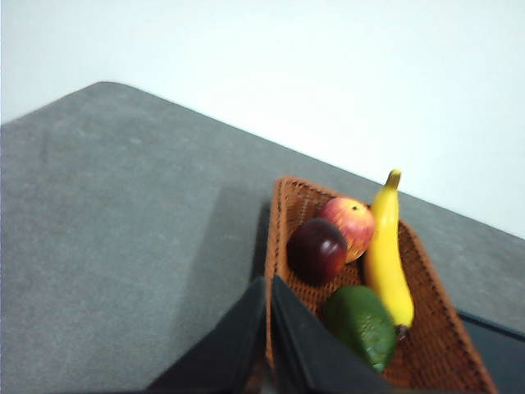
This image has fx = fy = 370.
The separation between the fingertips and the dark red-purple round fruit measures 25.9 centimetres.
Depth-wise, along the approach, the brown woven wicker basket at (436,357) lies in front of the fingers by 16.7 centimetres.
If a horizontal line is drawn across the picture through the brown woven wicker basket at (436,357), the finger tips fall above it.
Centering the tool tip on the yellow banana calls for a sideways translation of 12.6 centimetres to the right.
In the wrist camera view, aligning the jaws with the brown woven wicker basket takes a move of 15.4 centimetres to the right and 18.8 centimetres down.
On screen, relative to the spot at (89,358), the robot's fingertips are higher.
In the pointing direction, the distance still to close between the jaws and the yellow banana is 25.5 centimetres.
